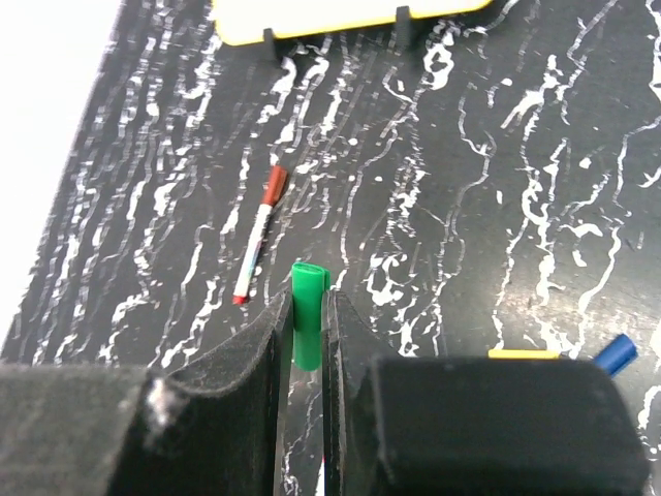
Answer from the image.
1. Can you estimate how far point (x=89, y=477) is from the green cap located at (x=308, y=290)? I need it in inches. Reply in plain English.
I get 4.4 inches.
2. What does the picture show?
A dark gripper holds something green above a black, white-veined marble-look surface, with a red and white marker lying on it and a yellow object at the top edge.
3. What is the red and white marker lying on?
A black surface with white veins
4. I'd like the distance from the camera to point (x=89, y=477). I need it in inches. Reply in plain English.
Roughly 1.1 inches from the viewpoint.
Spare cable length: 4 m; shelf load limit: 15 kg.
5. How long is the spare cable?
4 m
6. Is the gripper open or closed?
Closed on a green object
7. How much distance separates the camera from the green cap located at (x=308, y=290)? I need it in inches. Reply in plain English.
5.5 inches, roughly.
